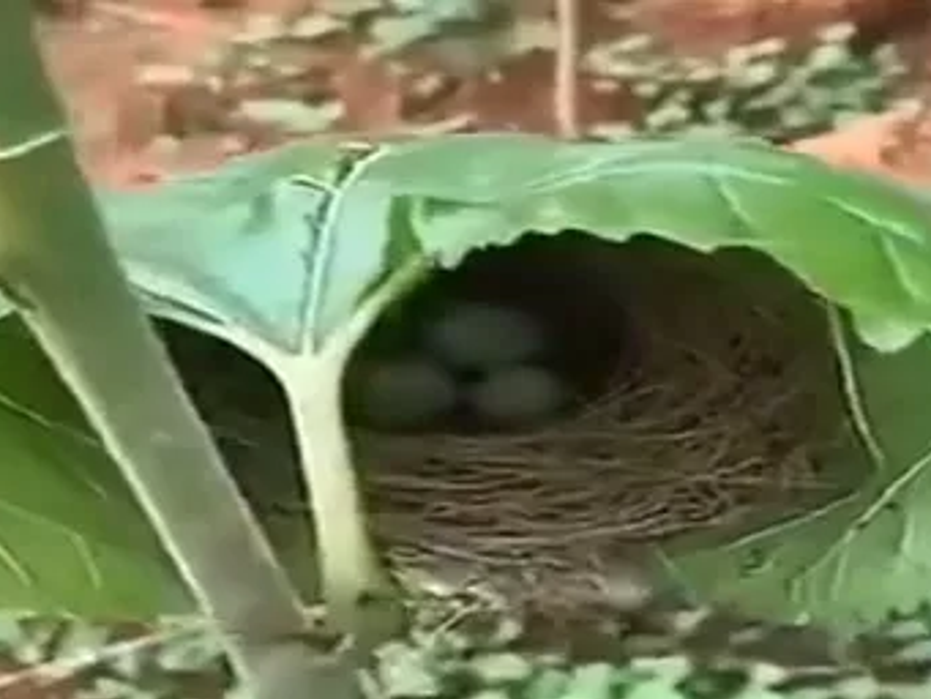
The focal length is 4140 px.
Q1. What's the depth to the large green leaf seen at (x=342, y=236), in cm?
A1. 50.7 cm

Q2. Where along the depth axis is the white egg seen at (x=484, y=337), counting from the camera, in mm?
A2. 563 mm

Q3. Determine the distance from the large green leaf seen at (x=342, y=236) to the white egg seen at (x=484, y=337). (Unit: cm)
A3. 5.9 cm

